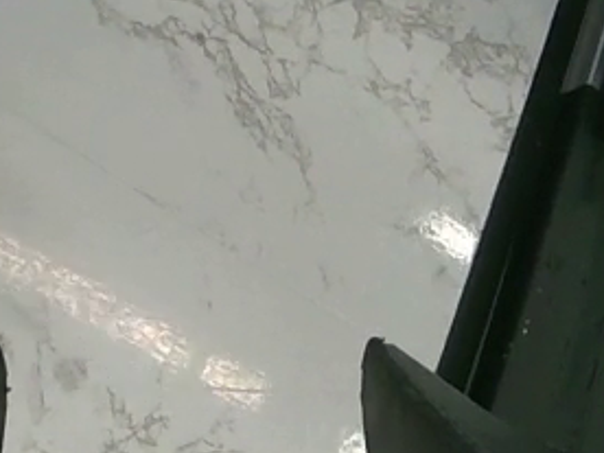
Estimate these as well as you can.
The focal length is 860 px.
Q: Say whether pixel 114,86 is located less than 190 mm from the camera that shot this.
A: No
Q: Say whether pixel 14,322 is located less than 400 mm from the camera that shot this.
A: Yes
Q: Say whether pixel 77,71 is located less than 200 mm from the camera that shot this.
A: No
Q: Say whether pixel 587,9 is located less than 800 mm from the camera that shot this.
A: Yes
